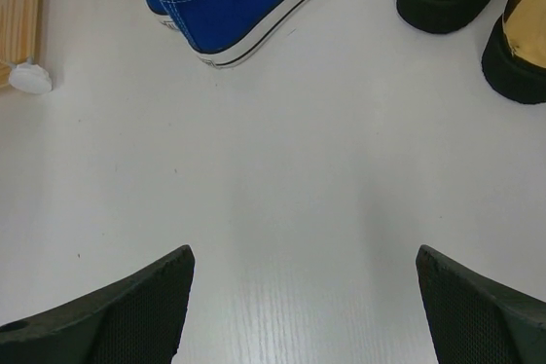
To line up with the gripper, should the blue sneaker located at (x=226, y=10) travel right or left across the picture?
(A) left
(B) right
B
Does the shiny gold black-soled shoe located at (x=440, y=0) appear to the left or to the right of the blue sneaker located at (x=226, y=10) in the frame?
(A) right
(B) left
A
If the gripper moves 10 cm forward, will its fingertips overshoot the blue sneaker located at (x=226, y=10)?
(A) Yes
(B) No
B
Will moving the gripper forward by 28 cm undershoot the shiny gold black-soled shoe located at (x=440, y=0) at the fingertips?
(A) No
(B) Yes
A
